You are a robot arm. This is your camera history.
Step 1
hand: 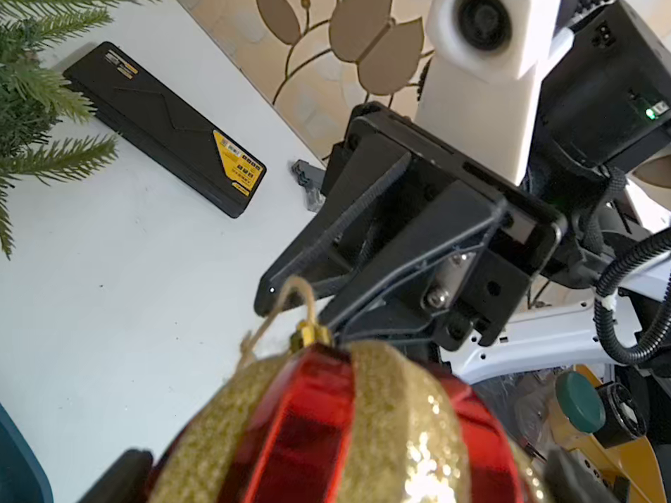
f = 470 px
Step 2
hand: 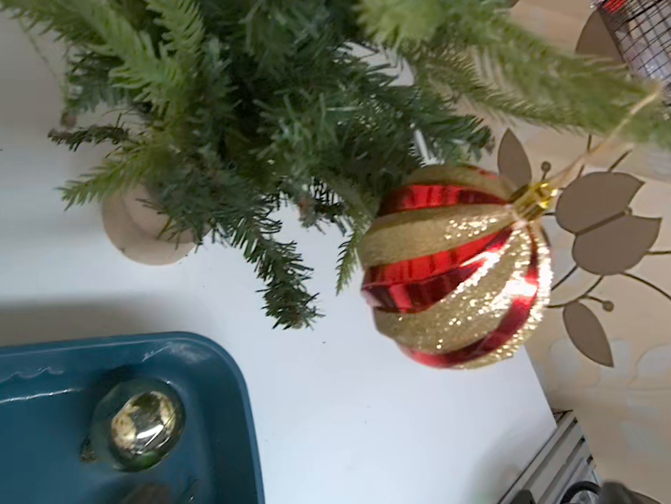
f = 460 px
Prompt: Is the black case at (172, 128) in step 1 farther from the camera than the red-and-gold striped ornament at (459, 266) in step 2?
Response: yes

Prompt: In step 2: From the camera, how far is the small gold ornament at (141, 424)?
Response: roughly 30.1 cm

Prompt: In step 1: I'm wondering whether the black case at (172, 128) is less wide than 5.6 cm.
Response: no

